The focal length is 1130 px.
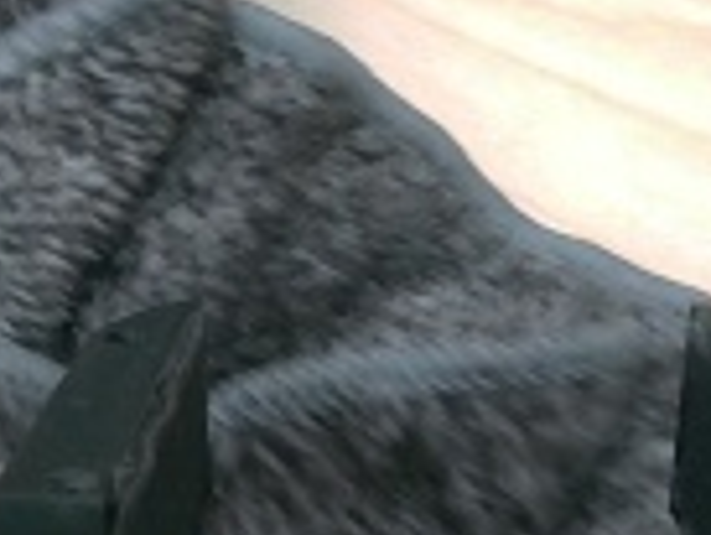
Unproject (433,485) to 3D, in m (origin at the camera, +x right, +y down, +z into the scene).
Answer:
(0.008, 0.022, 0.113)

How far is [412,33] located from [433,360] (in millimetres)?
67

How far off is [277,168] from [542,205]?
41 millimetres

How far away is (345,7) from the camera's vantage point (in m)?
0.173

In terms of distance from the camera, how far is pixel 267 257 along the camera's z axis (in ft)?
0.426

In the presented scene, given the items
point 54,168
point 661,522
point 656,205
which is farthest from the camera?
point 656,205

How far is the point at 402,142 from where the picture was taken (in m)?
0.137

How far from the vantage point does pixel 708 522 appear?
8.8 centimetres

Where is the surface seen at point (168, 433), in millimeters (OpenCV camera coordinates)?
(-13, 12, 79)

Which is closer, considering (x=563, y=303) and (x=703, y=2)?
(x=563, y=303)

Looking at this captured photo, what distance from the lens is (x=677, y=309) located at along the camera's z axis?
129 mm

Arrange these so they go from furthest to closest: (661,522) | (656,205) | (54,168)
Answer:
(656,205), (54,168), (661,522)

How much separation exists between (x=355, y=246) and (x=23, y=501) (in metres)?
0.071

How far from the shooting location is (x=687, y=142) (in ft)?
0.517

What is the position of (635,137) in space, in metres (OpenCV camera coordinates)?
(0.039, -0.018, 0.159)

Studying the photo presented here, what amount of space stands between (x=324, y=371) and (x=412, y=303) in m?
0.014

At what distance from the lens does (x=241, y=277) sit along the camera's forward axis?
0.129 metres

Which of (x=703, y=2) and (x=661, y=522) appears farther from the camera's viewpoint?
(x=703, y=2)

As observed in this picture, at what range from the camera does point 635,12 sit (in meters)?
0.168

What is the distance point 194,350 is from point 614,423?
4.8 cm

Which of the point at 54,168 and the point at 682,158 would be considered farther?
the point at 682,158

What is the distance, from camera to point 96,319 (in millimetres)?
130

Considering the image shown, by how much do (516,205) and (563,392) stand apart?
3.2 cm
